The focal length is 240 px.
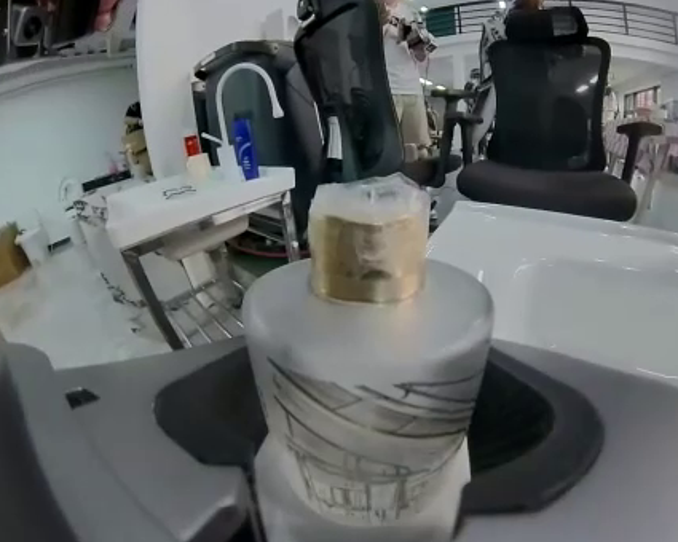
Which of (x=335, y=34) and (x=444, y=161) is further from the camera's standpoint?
(x=444, y=161)

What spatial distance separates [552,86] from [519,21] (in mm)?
323

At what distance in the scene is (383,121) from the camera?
0.662 meters

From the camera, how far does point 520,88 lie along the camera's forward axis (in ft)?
2.029

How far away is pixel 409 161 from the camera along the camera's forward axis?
86.5cm

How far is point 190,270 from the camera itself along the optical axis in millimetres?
1315

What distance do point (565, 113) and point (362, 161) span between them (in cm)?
83.1

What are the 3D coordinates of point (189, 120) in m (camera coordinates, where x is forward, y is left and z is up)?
(1.022, 0.820, 0.740)

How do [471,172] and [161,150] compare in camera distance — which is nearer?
[471,172]

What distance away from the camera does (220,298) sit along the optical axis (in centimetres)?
125.6

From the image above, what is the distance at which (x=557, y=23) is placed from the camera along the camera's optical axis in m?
0.378

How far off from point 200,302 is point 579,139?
6.127 feet

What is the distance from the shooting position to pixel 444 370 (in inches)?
2.27

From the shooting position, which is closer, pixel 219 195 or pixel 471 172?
pixel 219 195

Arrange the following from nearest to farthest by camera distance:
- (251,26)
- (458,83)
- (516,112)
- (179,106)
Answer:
(516,112)
(179,106)
(251,26)
(458,83)

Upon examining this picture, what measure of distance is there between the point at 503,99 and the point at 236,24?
2.443 metres

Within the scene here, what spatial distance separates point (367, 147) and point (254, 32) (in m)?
2.324

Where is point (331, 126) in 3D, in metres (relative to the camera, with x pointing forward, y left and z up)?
(0.795, 0.041, 0.531)

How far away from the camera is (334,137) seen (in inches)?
31.84

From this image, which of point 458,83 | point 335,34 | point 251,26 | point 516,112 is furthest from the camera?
point 458,83

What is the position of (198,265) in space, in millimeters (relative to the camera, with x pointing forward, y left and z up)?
(1320, 800, 7)

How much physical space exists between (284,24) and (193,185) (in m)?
2.109

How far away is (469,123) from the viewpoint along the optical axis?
2.032 feet
